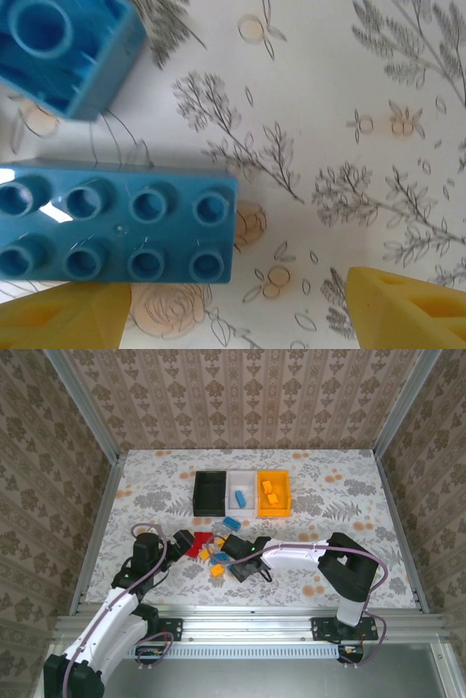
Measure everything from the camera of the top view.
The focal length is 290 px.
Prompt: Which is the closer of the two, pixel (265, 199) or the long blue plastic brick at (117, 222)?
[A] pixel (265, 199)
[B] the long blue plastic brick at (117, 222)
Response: B

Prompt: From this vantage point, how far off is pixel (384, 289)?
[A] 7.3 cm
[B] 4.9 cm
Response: A

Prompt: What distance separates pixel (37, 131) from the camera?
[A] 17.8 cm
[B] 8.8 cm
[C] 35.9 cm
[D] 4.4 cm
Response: B

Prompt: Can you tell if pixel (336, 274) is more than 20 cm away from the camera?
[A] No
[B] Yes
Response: A

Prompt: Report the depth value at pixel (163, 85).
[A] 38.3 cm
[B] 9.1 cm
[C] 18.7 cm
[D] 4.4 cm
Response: B

